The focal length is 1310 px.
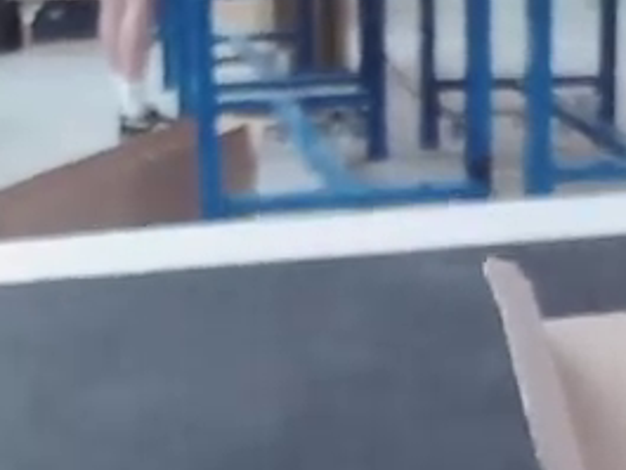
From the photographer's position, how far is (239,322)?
87.4 cm

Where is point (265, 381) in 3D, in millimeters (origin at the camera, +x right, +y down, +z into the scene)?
(-28, 87, 773)

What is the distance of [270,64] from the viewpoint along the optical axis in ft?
17.536

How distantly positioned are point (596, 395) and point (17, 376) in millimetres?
484

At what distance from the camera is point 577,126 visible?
391.5 cm

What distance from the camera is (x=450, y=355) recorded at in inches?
31.73

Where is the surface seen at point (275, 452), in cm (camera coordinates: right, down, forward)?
(-2.0, 11.4, 68.1)

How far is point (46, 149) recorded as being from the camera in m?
4.803

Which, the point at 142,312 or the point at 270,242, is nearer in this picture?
the point at 142,312

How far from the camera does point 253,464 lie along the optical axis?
2.198 feet

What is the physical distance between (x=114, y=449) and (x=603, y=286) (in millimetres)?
398

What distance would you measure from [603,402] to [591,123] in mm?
3560

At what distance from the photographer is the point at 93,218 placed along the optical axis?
3.044 m

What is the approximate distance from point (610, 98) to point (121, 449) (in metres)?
3.914

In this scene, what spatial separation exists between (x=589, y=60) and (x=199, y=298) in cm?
433.0

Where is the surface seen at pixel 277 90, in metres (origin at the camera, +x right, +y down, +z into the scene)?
(-0.129, -0.516, 4.660)

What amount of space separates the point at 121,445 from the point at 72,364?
0.423ft

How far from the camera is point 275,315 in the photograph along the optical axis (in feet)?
2.903

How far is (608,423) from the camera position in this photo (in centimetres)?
38.7
